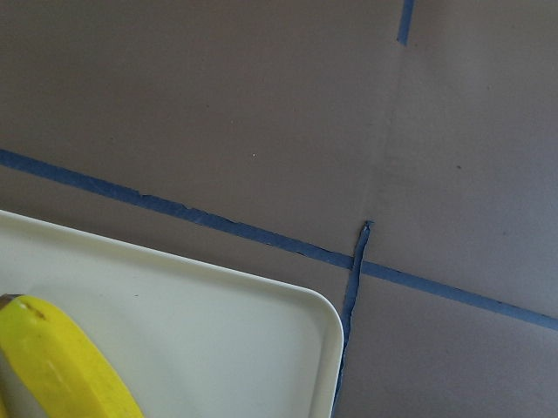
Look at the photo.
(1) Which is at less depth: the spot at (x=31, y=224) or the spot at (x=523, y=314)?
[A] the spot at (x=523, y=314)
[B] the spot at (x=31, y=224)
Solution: [B]
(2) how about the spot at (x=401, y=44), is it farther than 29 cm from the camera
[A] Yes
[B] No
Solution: [A]
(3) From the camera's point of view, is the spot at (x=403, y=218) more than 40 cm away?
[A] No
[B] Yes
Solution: [A]
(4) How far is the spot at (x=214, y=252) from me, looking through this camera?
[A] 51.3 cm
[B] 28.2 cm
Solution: [B]
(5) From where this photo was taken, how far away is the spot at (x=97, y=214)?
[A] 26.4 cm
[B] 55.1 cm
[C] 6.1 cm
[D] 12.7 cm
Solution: [A]
